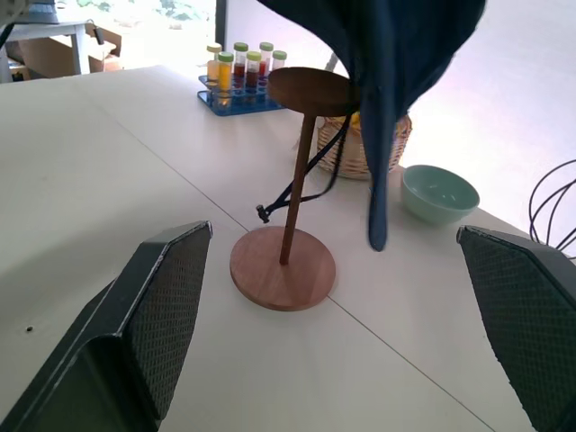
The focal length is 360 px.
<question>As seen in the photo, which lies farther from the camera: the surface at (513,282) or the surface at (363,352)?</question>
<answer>surface at (363,352)</answer>
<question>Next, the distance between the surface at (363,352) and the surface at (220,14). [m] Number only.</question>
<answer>1.179</answer>
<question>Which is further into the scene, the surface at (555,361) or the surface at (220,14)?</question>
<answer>surface at (220,14)</answer>
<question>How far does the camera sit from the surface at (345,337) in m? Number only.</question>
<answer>0.398</answer>
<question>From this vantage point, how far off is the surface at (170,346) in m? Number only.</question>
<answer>0.073</answer>
